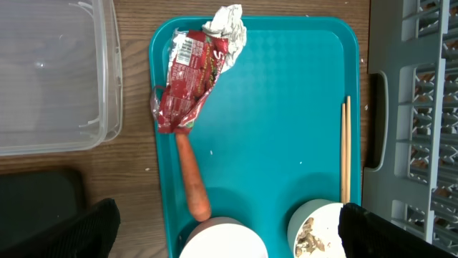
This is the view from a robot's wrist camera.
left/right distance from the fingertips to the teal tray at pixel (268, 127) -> 2.2 inches to the right
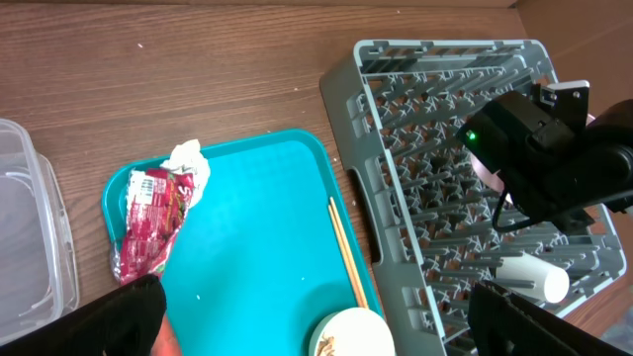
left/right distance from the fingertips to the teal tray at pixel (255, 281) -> 3.3 inches to the left
